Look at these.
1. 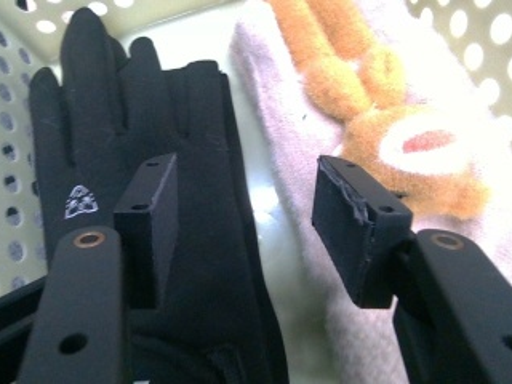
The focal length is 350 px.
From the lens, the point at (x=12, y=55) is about 16.1 cm away.
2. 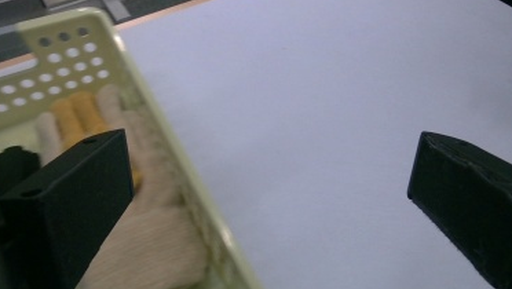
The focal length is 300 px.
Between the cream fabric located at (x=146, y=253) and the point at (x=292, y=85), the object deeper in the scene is the point at (x=292, y=85).
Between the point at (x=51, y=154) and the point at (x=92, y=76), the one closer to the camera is the point at (x=51, y=154).
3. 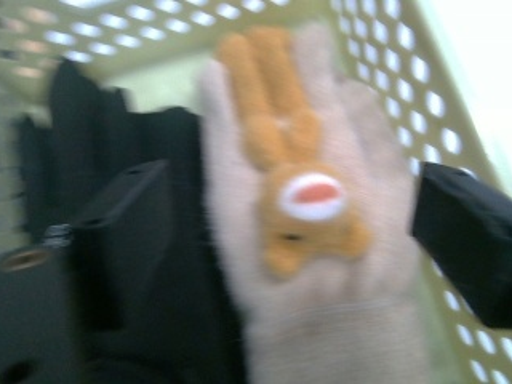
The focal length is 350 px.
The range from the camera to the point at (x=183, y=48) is 20.9 cm.
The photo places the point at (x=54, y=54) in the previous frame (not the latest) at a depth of 25.8 cm.
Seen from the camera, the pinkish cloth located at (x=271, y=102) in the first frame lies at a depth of 14.5 cm.
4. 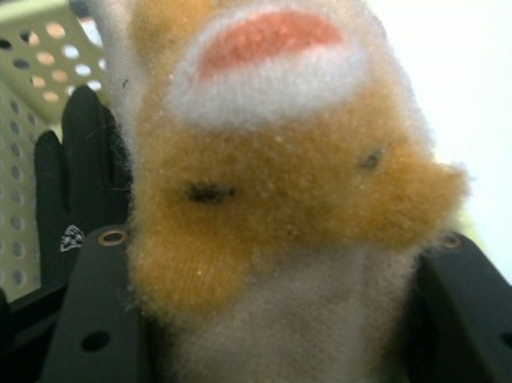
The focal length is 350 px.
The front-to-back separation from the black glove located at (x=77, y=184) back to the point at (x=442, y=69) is 6.0 cm.
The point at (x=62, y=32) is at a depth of 18.5 cm.
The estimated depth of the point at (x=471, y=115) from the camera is 23.7 cm.
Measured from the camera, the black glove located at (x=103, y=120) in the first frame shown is 14.5 cm away.
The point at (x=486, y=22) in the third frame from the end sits 43.2 cm from the camera.
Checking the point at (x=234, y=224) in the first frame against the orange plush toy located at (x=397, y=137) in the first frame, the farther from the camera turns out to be the point at (x=234, y=224) in the first frame.
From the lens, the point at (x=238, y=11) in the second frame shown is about 39.6 cm away.
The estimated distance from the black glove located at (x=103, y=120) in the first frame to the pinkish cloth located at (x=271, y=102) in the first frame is 7.3 cm.
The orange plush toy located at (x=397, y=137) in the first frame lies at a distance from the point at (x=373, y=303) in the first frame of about 5.2 cm.
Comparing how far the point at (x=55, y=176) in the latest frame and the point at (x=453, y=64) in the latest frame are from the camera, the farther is the point at (x=453, y=64) in the latest frame.
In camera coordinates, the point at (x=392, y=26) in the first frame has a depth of 14.4 cm.
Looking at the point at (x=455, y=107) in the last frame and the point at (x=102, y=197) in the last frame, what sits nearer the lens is the point at (x=102, y=197) in the last frame.
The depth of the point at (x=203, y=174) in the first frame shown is 13.8 cm.
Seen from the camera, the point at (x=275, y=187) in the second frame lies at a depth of 26.1 cm.
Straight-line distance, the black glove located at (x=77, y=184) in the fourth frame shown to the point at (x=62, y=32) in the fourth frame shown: 8.4 cm.
